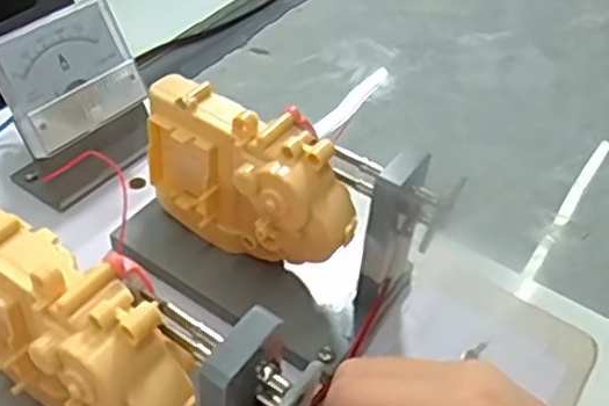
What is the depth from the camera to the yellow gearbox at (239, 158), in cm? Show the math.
Opposite edges: (148, 149), (356, 211)
Actual span parallel to the image plane ~ 9.0 cm
Span in the image = sqrt((356 - 148)**2 + (211 - 149)**2) = 217 px
Focal length ~ 730 px
Distance = focal length * actual span / span in the image = 730 * 9.0 / 217 = 30.3 cm
